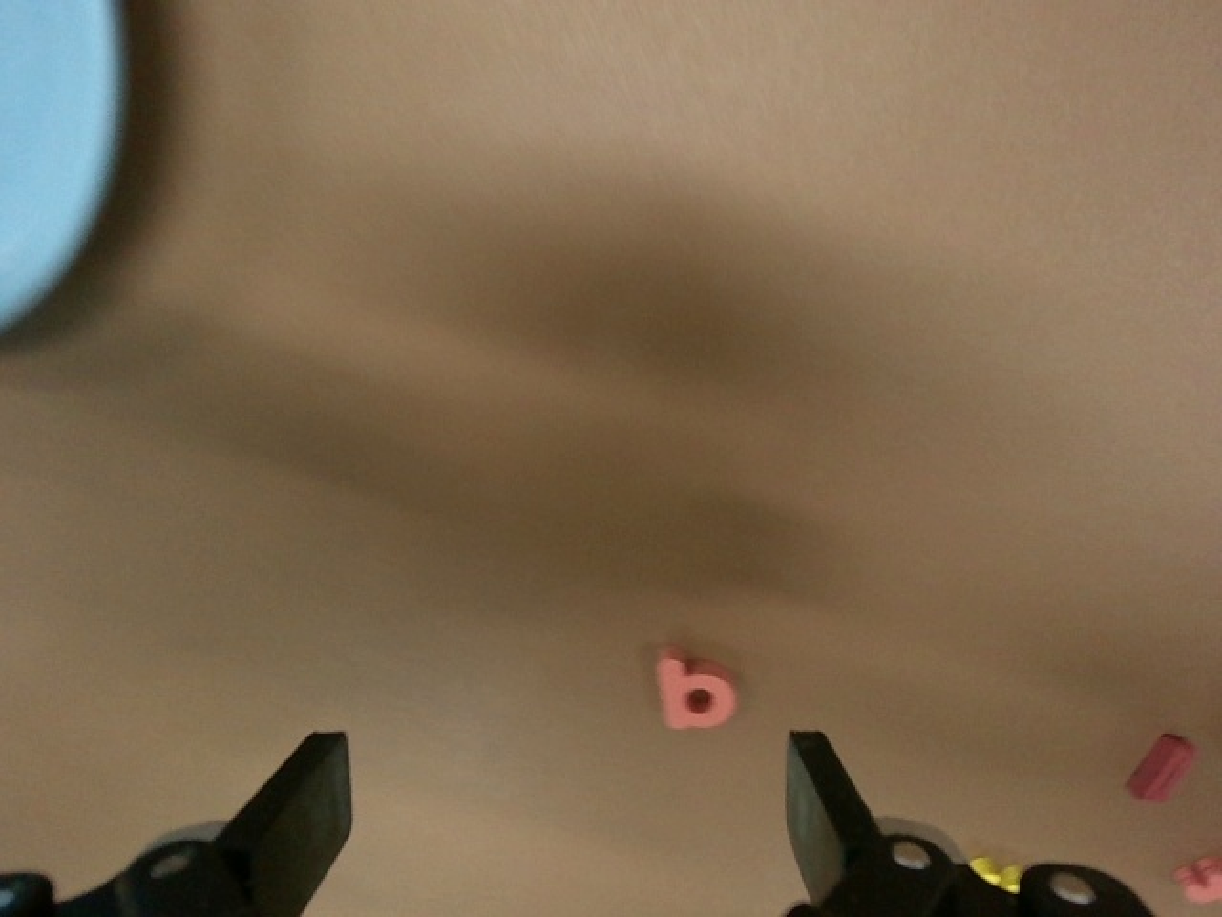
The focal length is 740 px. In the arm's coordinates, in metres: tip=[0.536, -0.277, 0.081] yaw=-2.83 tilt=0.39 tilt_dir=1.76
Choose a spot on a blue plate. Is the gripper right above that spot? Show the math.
Blue plate: pixel (62, 46)
Going straight down, the gripper lands at: (596, 537)
Offset right in the picture ~ -0.122 m
Offset up in the picture ~ 0.142 m
Picture right, in the arm's axes = (cos(yaw), sin(yaw)) = (cos(-2.83), sin(-2.83)) = (-0.952, -0.307)
Picture up, in the arm's axes = (-sin(yaw), cos(yaw)) = (0.307, -0.952)
Move = offset right * picture right + offset up * picture up = -0.122 * (-0.952, -0.307) + 0.142 * (0.307, -0.952) = (0.160, -0.098) m
Target = tip + move = (0.536, -0.277) + (0.160, -0.098) = (0.696, -0.375) m
Distance to move = sqrt(0.160**2 + (-0.098)**2) = 0.188 m
Lined up (within 0.02 m)? 0.188 >= 0.02, so no
